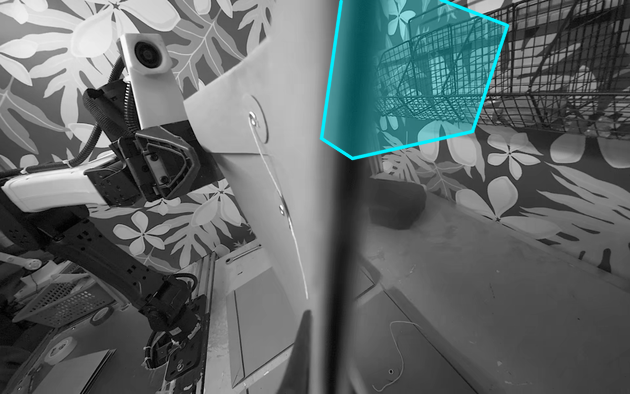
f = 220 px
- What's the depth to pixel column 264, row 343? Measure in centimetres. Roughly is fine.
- Close to 47 cm.
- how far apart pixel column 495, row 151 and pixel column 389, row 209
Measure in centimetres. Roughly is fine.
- ~26 cm
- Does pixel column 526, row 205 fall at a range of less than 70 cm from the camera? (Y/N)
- Y
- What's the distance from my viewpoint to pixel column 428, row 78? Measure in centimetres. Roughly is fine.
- 55 cm from the camera.
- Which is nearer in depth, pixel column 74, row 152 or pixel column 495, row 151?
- Pretty sure it's pixel column 495, row 151.
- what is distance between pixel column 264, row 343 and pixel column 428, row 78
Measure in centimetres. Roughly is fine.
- 69 cm
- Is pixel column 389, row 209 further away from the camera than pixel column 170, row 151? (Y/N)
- Y
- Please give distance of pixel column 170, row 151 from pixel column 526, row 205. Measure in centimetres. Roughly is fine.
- roughly 65 cm
